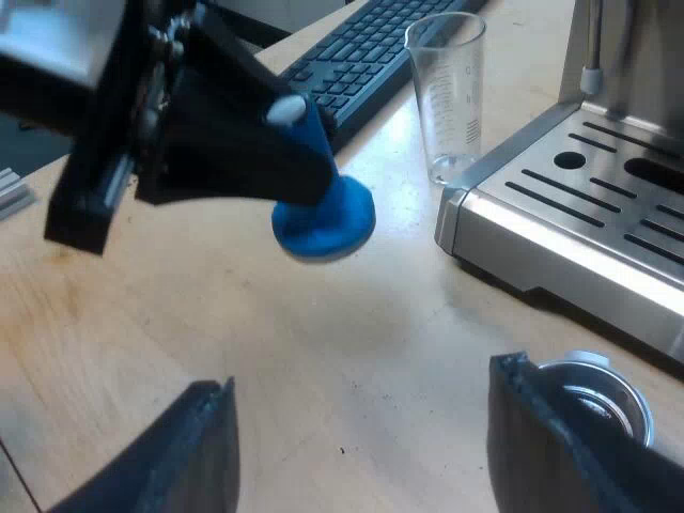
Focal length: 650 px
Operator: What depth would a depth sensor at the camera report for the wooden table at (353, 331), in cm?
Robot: About 41.0cm.
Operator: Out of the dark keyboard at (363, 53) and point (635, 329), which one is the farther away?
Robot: The more distant is the dark keyboard at (363, 53).
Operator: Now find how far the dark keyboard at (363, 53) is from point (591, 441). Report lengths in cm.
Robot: approx 60.3cm
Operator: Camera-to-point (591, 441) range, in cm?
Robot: Point (591, 441) sits about 8.4cm away.
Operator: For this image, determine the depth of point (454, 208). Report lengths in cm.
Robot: Maybe 40.4cm.
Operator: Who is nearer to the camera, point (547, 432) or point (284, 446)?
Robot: I'd say point (547, 432).
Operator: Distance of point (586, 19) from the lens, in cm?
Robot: The depth is 40.9cm.
